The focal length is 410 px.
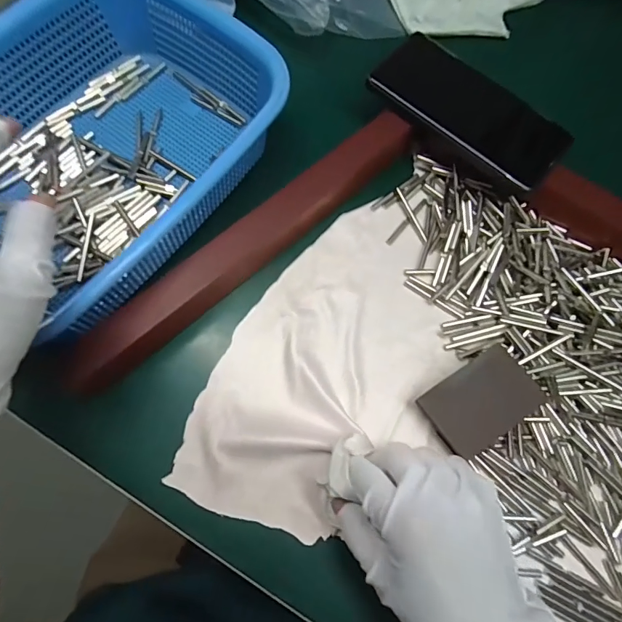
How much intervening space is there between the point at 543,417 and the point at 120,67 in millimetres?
454

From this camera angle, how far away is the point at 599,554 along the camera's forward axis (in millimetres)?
270

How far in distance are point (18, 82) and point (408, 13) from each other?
0.356 metres

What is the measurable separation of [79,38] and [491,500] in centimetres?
45.4

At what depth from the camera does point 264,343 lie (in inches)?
12.07

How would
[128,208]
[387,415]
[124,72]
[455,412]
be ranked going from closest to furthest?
[455,412] → [387,415] → [128,208] → [124,72]

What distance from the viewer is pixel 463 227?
33.0 centimetres

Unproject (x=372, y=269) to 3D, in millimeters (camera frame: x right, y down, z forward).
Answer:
(50, -34, 332)

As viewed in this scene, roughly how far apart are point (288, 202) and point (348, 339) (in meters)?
0.115

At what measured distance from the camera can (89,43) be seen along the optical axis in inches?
13.59

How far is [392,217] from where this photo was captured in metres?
0.345

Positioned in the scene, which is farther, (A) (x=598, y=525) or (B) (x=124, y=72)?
(B) (x=124, y=72)

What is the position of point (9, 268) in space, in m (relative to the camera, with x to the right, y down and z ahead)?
(-0.137, -0.019, 0.184)

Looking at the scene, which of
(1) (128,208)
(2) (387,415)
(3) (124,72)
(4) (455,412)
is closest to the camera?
(4) (455,412)

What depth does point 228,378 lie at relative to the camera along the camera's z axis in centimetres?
29.7

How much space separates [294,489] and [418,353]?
5.25 inches

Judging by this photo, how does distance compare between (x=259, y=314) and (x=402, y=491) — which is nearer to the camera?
(x=402, y=491)

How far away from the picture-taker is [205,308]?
0.306 meters

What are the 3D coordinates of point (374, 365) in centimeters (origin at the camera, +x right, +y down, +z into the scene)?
(4.8, 4.1, 30.6)

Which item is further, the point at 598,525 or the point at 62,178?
the point at 62,178

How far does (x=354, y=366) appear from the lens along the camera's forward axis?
30.6cm

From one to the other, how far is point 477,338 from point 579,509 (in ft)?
0.433

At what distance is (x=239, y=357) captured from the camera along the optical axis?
0.993 feet
